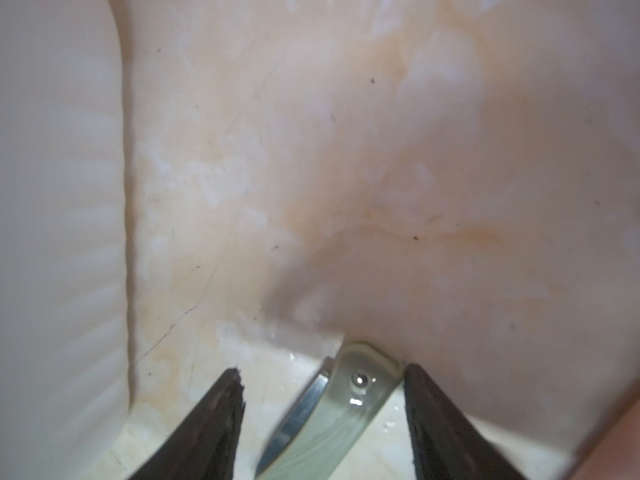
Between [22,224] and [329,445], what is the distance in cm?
12.3

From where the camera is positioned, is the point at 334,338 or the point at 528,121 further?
the point at 334,338

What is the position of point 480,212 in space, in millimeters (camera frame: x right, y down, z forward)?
(49, -8, 84)

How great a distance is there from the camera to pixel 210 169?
106mm

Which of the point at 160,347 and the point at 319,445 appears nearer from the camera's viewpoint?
the point at 319,445

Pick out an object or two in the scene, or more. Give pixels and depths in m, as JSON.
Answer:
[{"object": "green knife", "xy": [365, 386], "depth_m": 0.097}]

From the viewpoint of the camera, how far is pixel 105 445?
0.414 ft

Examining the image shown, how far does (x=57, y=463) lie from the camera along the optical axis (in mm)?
101

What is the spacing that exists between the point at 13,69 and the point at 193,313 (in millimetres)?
92

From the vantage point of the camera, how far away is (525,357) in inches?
3.44

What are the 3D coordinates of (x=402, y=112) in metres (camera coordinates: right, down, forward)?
(0.026, -0.038, 0.084)

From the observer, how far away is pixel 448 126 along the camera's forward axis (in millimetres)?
82

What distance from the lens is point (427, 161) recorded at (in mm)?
85

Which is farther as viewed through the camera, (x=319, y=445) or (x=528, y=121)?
(x=319, y=445)

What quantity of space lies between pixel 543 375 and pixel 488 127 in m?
0.075

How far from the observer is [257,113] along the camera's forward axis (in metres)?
0.097

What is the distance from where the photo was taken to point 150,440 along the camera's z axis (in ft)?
0.476

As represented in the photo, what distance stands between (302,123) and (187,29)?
5.6 cm
